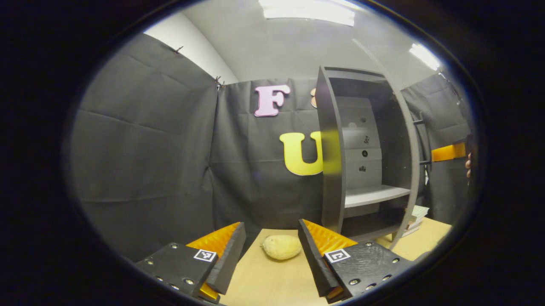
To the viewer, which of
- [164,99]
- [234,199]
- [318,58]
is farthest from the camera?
[318,58]

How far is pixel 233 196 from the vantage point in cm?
18.3

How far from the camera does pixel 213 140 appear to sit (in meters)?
0.192

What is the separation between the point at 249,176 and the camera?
18.5 centimetres

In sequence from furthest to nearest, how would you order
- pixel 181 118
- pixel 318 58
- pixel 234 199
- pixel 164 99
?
pixel 318 58, pixel 234 199, pixel 181 118, pixel 164 99

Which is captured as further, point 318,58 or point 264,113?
point 318,58

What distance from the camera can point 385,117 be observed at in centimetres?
11.9

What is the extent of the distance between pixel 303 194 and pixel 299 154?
6.5 centimetres

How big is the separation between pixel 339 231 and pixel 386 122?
0.485 feet

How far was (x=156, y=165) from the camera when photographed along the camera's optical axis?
4.32 inches

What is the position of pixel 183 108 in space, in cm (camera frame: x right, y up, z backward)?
(-12.3, 7.3, -14.8)

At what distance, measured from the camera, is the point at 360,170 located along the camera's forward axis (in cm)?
14.3

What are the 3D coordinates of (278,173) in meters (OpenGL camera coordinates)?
(0.008, -0.029, -0.183)

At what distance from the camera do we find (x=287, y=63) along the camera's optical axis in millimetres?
418

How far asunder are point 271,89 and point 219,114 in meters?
0.102

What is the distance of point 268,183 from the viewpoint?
7.20 inches

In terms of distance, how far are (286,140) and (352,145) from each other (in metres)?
0.091

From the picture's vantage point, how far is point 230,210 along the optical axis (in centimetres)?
18.2

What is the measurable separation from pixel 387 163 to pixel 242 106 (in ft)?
0.770

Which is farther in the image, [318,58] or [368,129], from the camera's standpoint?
[318,58]

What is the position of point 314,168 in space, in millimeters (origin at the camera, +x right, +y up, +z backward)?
(56, -20, -177)

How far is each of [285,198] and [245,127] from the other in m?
0.132
